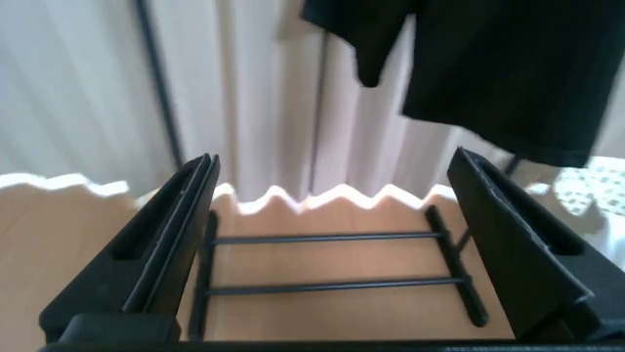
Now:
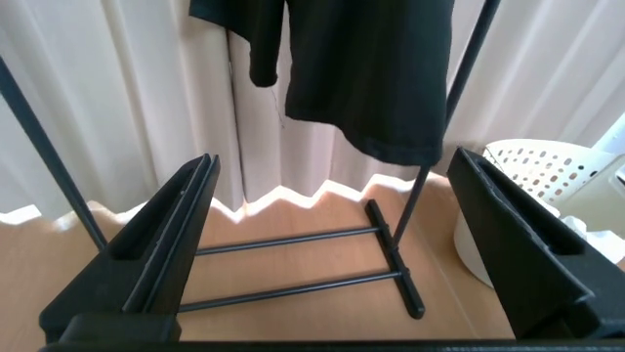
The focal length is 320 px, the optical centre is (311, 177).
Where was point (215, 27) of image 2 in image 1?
[316, 30]
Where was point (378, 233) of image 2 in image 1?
[439, 238]
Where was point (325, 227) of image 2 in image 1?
[385, 228]
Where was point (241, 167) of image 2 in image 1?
[312, 163]
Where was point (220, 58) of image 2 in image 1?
[313, 58]
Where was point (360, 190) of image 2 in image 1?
[421, 197]
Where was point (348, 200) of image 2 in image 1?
[407, 206]
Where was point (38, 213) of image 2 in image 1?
[124, 188]
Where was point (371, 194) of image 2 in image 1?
[432, 202]
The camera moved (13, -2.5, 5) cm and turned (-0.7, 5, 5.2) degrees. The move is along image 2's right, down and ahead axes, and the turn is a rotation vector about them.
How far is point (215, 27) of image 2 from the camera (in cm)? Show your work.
Same point in image 1: (316, 30)
Lens distortion: small
With the camera's turn undone = (316, 30) rotated by (0.7, -5, -5.2) degrees = (274, 26)
Disparity in x = 274 - 215 = 59 px
Pixels from centre = 274 - 311 = -37 px
Depth = (focal length × move right - pixels from centre × move ahead) / disparity = (320 × 13 - (-37) × 5) / 59 = (4160 - (-185)) / 59 = 4345 / 59 = 73.6 cm
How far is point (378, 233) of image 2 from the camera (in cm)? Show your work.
Same point in image 1: (439, 238)
Lens distortion: small
With the camera's turn undone = (439, 238) rotated by (0.7, -5, -5.2) degrees = (412, 222)
Disparity in x = 412 - 378 = 34 px
Pixels from centre = 412 - 311 = 101 px
Depth = (focal length × move right - pixels from centre × move ahead) / disparity = (320 × 13 - 101 × 5) / 34 = (4160 - 505) / 34 = 3655 / 34 = 107.5 cm
